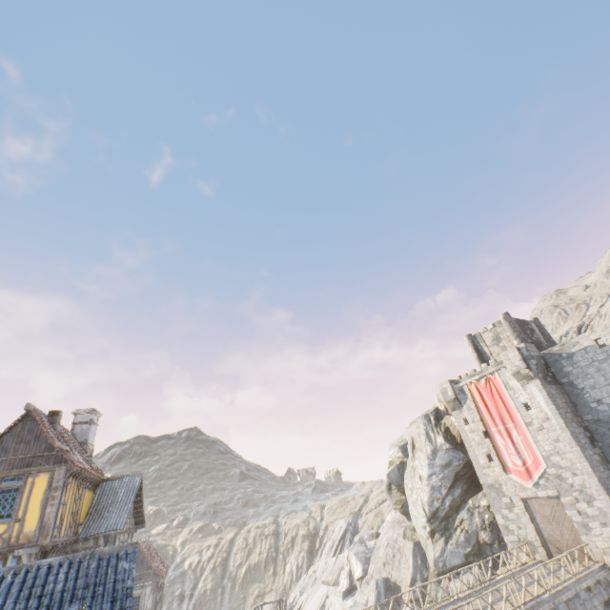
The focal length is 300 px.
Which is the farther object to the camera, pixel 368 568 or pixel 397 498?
pixel 397 498

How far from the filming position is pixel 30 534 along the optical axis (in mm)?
13273

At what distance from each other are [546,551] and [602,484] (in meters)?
7.10

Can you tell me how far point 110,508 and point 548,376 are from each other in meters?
33.5

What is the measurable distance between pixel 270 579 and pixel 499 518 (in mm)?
43445

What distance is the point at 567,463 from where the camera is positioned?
22438 mm

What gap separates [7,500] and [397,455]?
39014mm

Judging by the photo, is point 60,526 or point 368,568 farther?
point 368,568

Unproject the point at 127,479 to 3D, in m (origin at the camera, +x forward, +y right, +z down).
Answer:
(19.94, -11.62, 11.43)

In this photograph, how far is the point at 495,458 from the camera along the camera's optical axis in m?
26.9

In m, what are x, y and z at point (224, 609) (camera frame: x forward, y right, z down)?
(46.22, -12.20, 46.15)

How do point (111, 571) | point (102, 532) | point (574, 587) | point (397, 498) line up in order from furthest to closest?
1. point (397, 498)
2. point (574, 587)
3. point (102, 532)
4. point (111, 571)

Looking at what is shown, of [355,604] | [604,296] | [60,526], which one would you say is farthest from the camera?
[604,296]

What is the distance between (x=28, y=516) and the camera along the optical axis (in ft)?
44.5

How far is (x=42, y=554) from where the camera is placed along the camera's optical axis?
564 inches

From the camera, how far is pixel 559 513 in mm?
22703

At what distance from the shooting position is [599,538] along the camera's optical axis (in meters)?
20.5

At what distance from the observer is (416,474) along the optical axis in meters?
34.8

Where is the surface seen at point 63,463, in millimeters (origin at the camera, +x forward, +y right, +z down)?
(14992, -11877, 7801)

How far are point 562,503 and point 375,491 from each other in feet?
199

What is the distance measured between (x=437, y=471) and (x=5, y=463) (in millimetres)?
34576

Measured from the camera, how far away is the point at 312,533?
6091 cm

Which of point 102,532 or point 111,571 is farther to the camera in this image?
point 102,532
